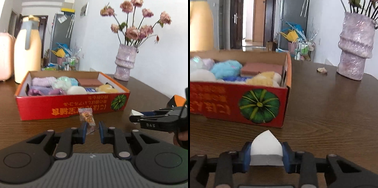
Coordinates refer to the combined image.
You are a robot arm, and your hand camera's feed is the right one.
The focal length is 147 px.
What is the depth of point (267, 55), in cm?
38.0
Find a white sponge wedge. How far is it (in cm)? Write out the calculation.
Position in the image: (266, 149)
Endpoints: (250, 147), (282, 148)
Size in the image = sqrt((282 - 250)**2 + (148 - 147)**2) = 32 px
Physical size ~ 2.8 cm
Distance from the camera = focal length * physical size / size in the image = 147 * 2.8 / 32 = 12.9 cm
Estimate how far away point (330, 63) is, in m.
1.252
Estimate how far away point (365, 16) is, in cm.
31.4
